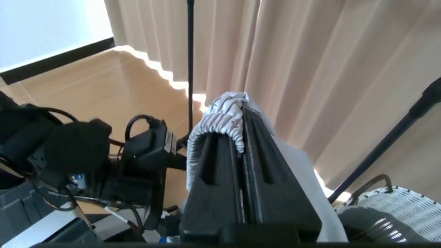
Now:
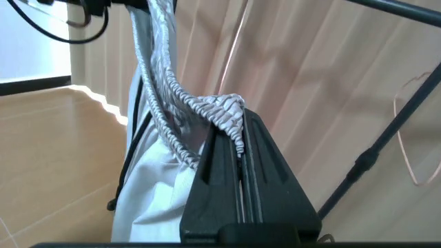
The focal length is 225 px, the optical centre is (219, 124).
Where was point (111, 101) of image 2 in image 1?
[152, 57]
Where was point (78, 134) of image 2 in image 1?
[130, 93]
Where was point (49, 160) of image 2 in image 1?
[110, 118]
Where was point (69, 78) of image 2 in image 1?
[112, 40]
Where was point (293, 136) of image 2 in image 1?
[345, 71]
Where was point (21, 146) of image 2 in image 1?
[86, 108]
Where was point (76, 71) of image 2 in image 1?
[116, 31]
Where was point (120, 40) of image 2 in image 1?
out of view
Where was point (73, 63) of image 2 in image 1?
[112, 23]
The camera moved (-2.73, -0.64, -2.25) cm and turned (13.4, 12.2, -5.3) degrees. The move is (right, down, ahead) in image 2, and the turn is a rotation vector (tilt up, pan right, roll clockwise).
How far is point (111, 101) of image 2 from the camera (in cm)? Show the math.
In image 1: (152, 57)
Lens distortion: small
Corrected for the turn = (152, 57) rotated by (-13.4, -12.2, 5.3) degrees = (104, 100)
Parallax in x = 104 - 111 = -7 px, too small to triangulate
Estimated depth ~ 138.6 cm
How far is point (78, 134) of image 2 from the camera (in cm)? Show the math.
In image 1: (130, 93)
Lens distortion: small
Corrected for the turn = (130, 93) rotated by (-13.4, -12.2, 5.3) degrees = (71, 134)
Parallax in x = 71 - 78 = -7 px, too small to triangulate
Estimated depth ~ 134.2 cm
